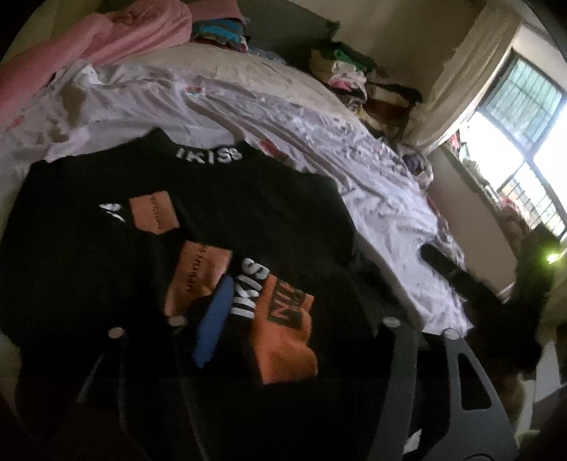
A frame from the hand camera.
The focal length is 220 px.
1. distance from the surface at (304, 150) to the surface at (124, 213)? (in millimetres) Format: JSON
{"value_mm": 343}
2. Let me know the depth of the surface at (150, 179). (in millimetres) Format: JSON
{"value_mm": 193}
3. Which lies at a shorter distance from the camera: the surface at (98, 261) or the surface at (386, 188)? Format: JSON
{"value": "surface at (98, 261)"}
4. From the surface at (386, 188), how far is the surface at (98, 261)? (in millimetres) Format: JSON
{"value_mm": 575}
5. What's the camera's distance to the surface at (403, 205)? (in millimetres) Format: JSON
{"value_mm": 502}
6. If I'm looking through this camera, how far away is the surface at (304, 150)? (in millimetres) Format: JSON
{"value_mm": 412}
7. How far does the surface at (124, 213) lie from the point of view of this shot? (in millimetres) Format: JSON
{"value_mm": 158}
